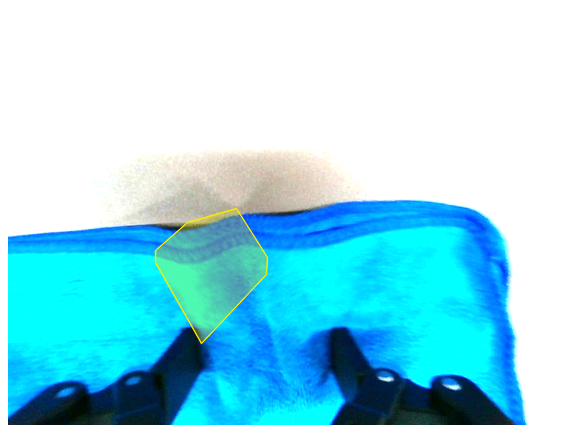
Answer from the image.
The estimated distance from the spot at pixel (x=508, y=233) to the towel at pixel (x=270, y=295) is 10.3 centimetres.
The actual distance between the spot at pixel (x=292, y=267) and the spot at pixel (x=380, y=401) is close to 5.9 centimetres.
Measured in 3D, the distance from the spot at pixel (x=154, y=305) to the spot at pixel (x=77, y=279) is 3.6 centimetres.
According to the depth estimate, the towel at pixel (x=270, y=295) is 14.2 centimetres from the camera.
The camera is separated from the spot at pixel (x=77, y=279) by 14.7 centimetres.
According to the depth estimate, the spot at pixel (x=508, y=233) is 13.8 centimetres from the camera.
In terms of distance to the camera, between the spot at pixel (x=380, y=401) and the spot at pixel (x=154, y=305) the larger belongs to the spot at pixel (x=154, y=305).
